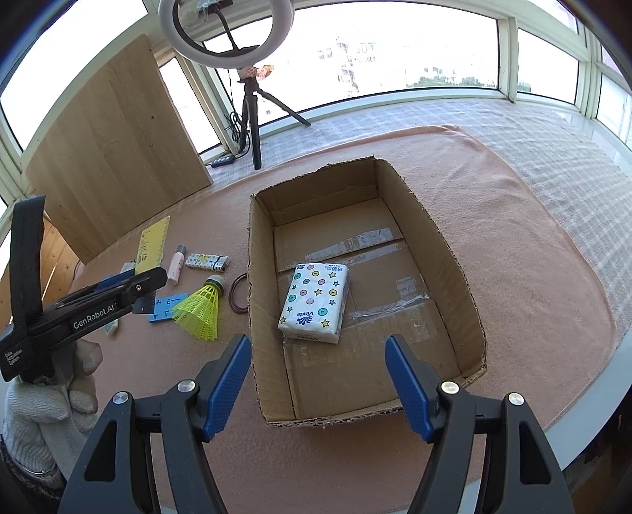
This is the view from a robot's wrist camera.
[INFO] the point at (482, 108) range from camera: 43.4 centimetres
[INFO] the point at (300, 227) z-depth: 31.6 centimetres
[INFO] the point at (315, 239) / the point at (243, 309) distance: 12.1 centimetres
